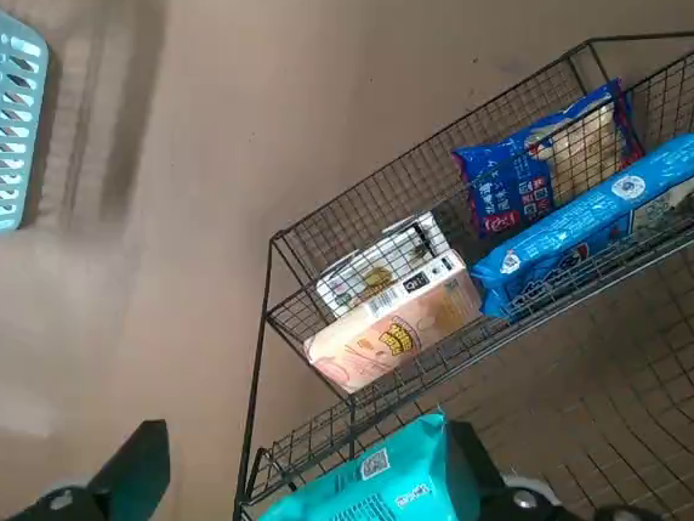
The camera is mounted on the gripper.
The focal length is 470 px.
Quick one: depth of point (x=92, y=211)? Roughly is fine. 60 centimetres
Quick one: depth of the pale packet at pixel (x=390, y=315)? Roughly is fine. 39 centimetres
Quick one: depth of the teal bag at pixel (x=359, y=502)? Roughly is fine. 22 centimetres
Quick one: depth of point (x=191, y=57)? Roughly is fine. 56 centimetres
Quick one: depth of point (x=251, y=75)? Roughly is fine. 56 centimetres
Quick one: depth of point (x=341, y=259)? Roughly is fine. 59 centimetres
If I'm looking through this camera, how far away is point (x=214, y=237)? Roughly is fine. 60 centimetres
